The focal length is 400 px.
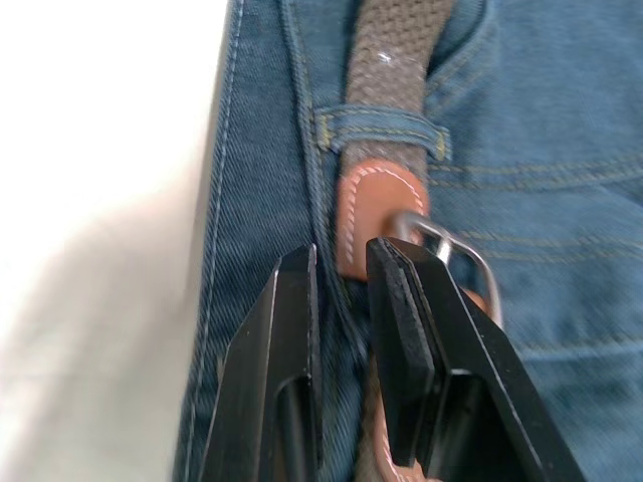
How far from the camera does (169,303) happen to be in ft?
0.364

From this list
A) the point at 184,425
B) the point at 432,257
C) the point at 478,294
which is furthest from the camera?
the point at 478,294

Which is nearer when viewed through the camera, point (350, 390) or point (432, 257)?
point (432, 257)

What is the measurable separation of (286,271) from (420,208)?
0.056m

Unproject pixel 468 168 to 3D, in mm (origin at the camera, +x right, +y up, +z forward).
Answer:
(52, 24, 138)

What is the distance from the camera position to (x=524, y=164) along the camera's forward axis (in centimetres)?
14.6

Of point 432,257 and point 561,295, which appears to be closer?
point 432,257

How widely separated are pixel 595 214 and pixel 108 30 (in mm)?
183

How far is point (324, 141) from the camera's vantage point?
120 mm

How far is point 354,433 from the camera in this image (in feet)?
0.326

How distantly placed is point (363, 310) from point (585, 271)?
0.085 meters

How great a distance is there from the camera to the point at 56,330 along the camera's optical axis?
104 mm

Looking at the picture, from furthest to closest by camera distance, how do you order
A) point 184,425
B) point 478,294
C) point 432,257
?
point 478,294, point 184,425, point 432,257

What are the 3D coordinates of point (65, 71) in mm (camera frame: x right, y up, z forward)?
(-79, 50, 120)

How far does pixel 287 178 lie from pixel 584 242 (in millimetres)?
109

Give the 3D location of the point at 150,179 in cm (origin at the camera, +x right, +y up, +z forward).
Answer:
(-5.2, 1.7, 11.9)

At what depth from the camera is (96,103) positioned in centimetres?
12.0

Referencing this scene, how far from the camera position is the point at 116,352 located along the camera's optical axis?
0.106m

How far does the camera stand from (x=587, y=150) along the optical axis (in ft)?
0.516

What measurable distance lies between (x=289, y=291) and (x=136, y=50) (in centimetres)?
10.5

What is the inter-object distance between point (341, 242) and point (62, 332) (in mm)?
79

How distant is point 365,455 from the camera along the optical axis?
0.319ft

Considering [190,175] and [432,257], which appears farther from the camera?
[190,175]
